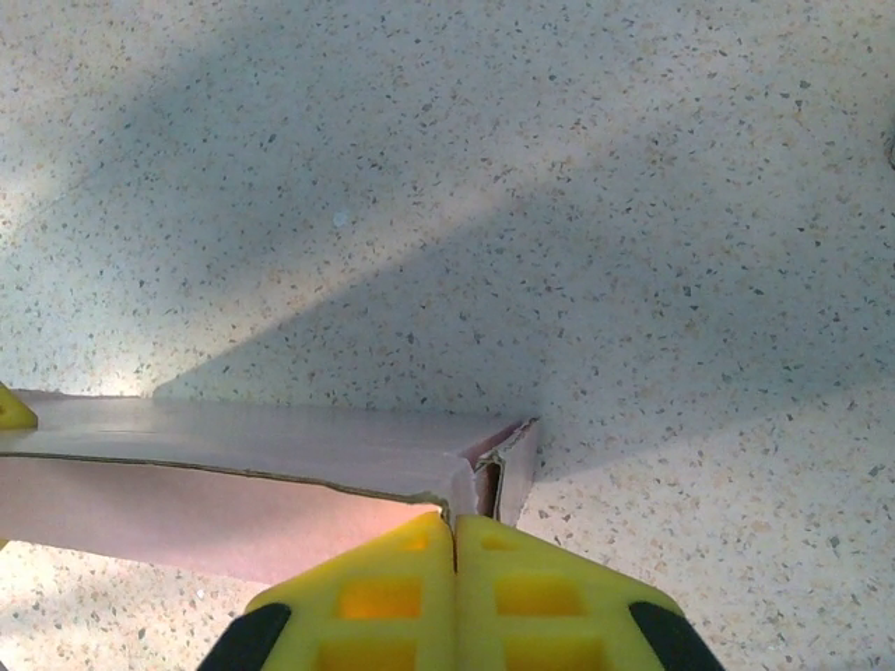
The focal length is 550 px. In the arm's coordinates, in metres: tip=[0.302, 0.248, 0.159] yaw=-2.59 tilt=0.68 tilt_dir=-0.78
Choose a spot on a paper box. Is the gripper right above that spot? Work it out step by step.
Paper box: at (249, 492)
Spot straight below the gripper: (518, 492)
Gap right in the picture: about -0.045 m
Gap up in the picture: about 0.008 m
Picture right, in the arm's axes = (cos(yaw), sin(yaw)) = (cos(-2.59), sin(-2.59)) = (-0.852, -0.524)
Picture up, in the arm's axes = (-sin(yaw), cos(yaw)) = (0.524, -0.852)
Move = gap right * picture right + gap up * picture up = -0.045 * (-0.852, -0.524) + 0.008 * (0.524, -0.852) = (0.043, 0.017) m
Target = tip + move = (0.302, 0.248) + (0.043, 0.017) = (0.345, 0.265) m
Length of the move = sqrt(0.043^2 + 0.017^2) = 0.046 m
Lined up (within 0.02 m)? 0.046 >= 0.02, so no
